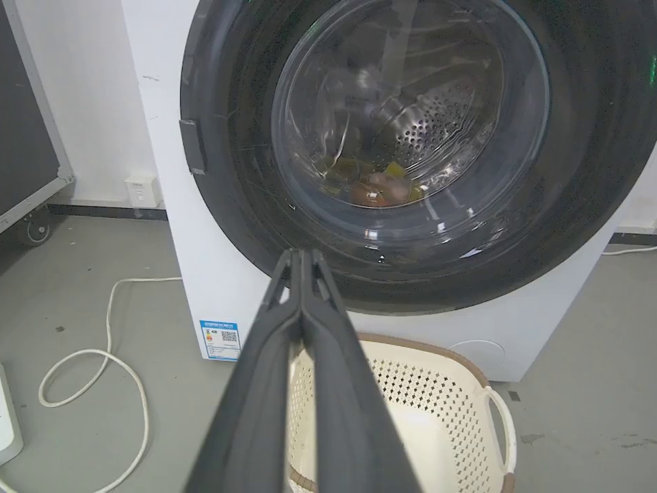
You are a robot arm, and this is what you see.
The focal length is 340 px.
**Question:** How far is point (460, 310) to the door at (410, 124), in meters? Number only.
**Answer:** 0.306

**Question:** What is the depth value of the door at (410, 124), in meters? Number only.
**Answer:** 0.414

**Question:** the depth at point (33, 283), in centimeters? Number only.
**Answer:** 85.0

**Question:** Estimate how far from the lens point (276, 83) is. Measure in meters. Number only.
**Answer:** 0.366

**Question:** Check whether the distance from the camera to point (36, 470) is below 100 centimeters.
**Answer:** Yep.

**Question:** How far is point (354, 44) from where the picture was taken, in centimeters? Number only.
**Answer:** 35.4

